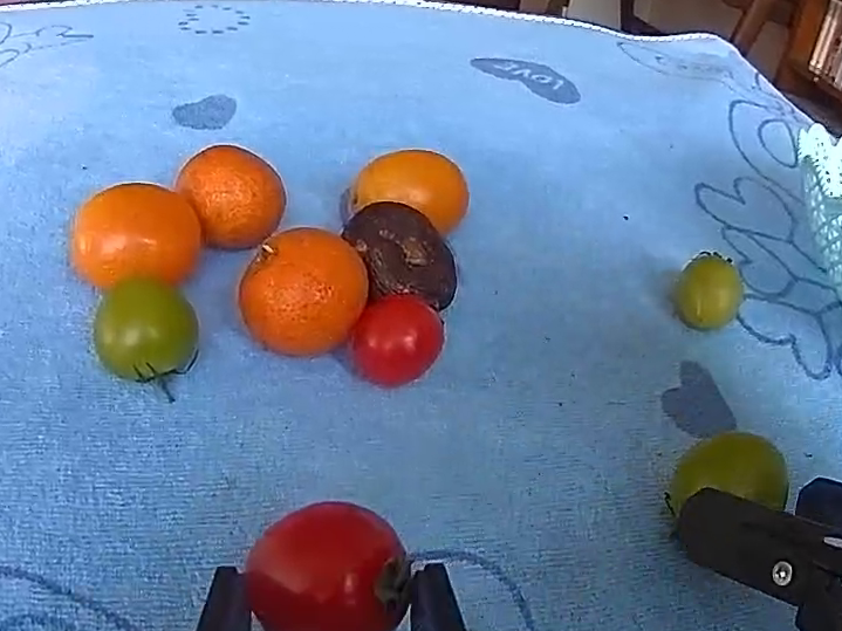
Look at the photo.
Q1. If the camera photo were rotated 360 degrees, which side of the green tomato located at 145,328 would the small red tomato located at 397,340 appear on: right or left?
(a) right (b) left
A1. (a)

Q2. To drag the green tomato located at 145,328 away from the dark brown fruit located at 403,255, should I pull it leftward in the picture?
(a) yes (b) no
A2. (a)

